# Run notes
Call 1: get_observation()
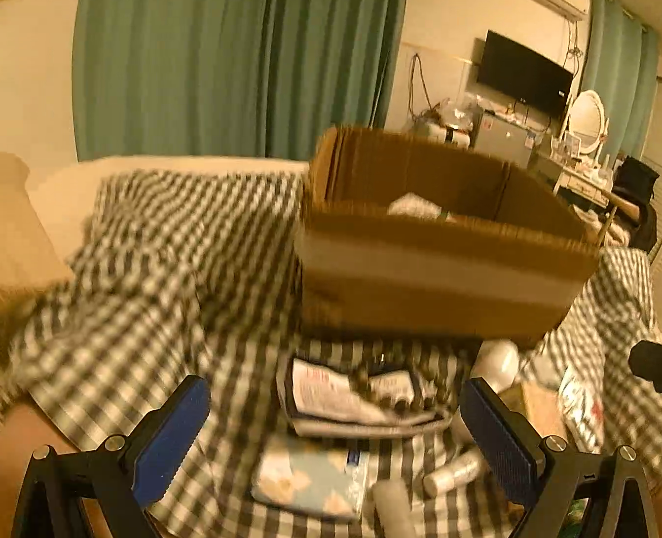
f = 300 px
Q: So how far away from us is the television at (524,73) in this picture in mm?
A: 1433 millimetres.
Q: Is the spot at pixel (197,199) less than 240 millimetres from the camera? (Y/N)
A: N.
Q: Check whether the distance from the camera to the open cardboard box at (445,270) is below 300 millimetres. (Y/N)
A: Y.
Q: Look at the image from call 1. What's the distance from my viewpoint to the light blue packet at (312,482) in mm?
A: 159 millimetres.
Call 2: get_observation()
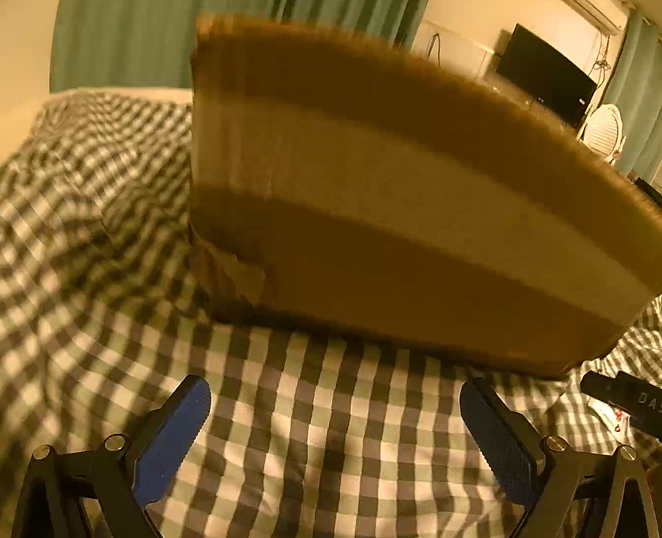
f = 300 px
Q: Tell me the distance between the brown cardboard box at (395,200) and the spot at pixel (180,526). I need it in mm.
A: 150 millimetres.
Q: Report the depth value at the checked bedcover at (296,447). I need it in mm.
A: 119 millimetres.
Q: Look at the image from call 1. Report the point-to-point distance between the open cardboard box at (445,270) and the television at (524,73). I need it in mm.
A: 2204 millimetres.
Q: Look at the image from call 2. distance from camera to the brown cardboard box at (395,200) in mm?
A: 88 millimetres.
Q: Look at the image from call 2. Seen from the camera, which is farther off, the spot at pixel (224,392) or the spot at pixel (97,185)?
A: The spot at pixel (97,185).
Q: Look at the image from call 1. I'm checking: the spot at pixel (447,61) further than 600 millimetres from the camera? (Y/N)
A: Y.
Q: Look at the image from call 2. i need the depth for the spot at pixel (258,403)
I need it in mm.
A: 128 millimetres.
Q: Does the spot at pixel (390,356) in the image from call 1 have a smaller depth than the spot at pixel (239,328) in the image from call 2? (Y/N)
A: N.
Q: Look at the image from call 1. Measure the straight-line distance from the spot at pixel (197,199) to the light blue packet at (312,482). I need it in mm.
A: 405 millimetres.
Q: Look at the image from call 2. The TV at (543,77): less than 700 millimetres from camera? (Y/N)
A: N.
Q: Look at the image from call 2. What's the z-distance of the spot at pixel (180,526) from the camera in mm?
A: 79 millimetres.
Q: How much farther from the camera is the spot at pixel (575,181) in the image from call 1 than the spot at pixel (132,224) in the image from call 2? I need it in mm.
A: 1233 millimetres.
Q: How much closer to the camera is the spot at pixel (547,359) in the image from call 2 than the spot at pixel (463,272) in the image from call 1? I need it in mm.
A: 65 millimetres.
